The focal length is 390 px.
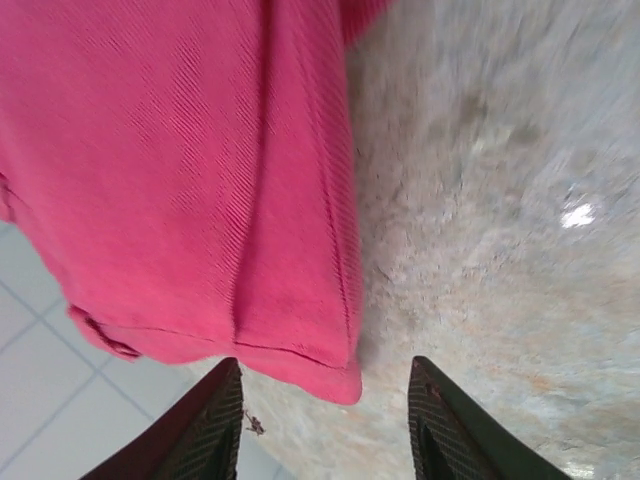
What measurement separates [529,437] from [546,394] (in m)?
0.034

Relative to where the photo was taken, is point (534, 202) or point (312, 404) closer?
point (534, 202)

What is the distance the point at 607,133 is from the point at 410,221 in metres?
0.052

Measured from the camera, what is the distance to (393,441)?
220 millimetres

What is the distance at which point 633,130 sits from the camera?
79 millimetres

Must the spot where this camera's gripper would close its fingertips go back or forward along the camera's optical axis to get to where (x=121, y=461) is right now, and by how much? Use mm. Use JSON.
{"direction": "back", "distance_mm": 42}

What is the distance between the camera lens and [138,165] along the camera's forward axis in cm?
11.9

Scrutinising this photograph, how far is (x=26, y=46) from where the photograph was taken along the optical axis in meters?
0.106

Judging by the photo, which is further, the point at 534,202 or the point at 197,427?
the point at 534,202

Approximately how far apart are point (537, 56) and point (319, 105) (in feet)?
0.148

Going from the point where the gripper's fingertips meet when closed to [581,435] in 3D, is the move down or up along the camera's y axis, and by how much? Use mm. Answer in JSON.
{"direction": "down", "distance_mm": 39}

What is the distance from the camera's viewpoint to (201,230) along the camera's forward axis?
0.403 ft

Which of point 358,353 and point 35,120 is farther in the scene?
point 358,353

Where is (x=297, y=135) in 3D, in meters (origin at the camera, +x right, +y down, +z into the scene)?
(-0.005, -0.026, 0.093)

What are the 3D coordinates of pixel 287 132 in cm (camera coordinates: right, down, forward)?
(-0.7, -2.6, 9.3)

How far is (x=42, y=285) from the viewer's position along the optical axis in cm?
32.9

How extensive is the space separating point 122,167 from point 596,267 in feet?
0.453

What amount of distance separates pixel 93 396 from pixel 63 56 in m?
0.314

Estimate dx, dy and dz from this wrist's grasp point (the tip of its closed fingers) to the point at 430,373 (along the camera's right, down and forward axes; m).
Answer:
(0.022, -0.006, -0.015)

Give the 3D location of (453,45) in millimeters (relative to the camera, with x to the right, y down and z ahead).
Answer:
(29, -43, 84)

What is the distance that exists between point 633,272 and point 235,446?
0.346 ft

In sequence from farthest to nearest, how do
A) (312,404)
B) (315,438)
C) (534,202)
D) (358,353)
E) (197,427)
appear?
(315,438) → (312,404) → (358,353) → (534,202) → (197,427)

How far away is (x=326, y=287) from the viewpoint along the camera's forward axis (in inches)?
4.73

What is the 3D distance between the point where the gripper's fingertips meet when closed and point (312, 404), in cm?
15.7

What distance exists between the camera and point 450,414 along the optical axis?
65mm

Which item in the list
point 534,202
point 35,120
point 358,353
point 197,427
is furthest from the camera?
point 358,353

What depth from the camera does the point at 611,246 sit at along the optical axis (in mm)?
95
